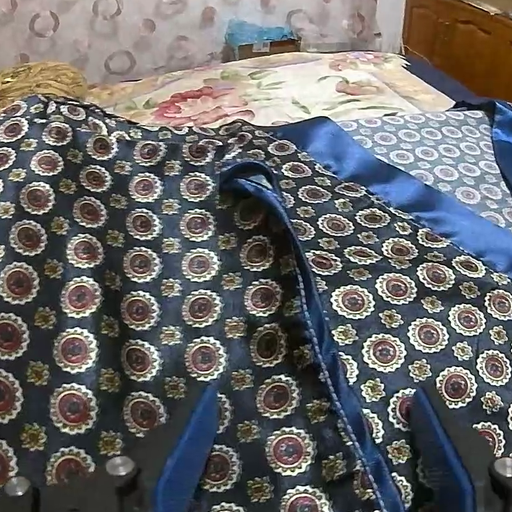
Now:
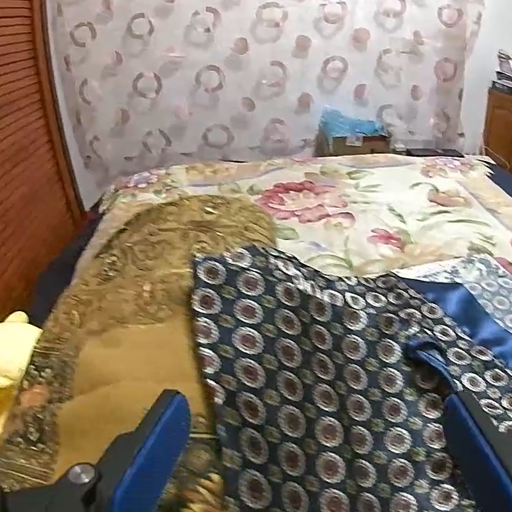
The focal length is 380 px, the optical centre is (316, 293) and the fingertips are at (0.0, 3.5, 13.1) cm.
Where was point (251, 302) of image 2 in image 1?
[6, 149]
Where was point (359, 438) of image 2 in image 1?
[137, 309]
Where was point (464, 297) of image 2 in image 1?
[331, 131]
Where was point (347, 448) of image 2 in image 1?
[112, 321]
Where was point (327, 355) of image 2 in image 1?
[101, 198]
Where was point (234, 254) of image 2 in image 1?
[8, 108]
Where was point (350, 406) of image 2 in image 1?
[127, 262]
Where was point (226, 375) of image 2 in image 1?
out of view
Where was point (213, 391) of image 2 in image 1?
out of view
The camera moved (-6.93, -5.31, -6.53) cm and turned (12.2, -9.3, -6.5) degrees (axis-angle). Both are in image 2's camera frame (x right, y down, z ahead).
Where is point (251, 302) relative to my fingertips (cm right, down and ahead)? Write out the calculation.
Match in image 1: (6, 149)
Lens distortion: too large to triangulate
Estimated depth: about 20.9 cm
Right of the camera = (x - centre x) * depth / focal length = (251 - 316) * 20.9 / 380 = -3.6 cm
Down from the camera = (y - centre y) * depth / focal length = (302 - 293) * 20.9 / 380 = 0.5 cm
From the fingertips = (right, down, depth) - fingertips = (-3.6, 0.5, 20.9) - (0.0, 3.5, 13.1) = (-3.6, -3.0, 7.8) cm
Would the fingertips close on that exact spot? no
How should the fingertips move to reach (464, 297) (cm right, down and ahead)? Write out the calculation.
Match in image 1: (331, 131)
Lens distortion: too large to triangulate
Estimated depth: about 29.8 cm
Right of the camera: about 12.2 cm
Down from the camera: about 0.3 cm
From the fingertips = (right, down, depth) - fingertips = (12.2, 0.3, 29.8) - (0.0, 3.5, 13.1) = (12.2, -3.2, 16.7) cm
Would the fingertips close on that exact spot? no
